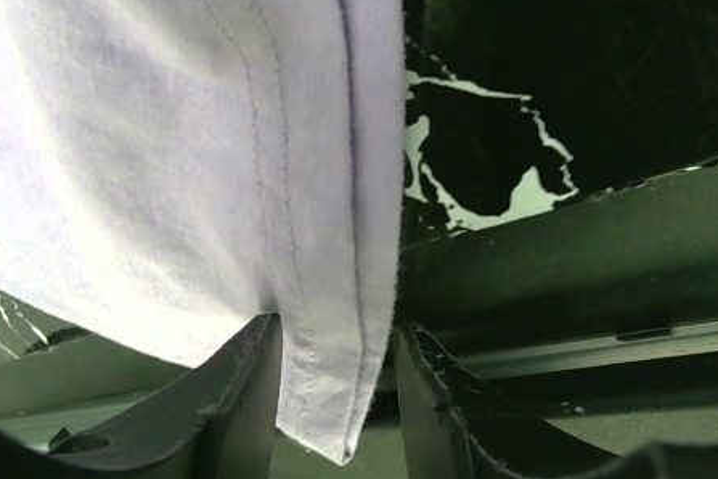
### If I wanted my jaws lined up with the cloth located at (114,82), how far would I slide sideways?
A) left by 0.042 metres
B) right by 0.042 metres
A

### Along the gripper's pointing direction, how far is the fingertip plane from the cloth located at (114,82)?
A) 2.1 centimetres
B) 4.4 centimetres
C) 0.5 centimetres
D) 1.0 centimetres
A

